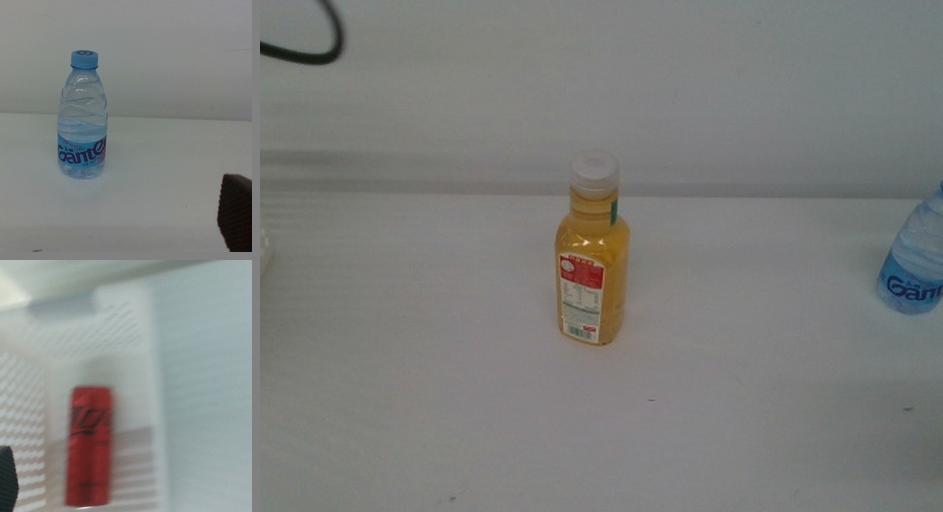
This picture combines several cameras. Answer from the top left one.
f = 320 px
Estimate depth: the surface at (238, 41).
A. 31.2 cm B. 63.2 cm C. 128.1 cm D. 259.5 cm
B
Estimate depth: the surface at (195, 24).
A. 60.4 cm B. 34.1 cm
A
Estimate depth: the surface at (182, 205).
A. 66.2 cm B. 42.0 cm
B
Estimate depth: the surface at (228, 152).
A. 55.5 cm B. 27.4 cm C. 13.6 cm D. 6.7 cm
A
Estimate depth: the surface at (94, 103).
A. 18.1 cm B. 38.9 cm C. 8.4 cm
B
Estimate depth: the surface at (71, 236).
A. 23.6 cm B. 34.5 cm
B
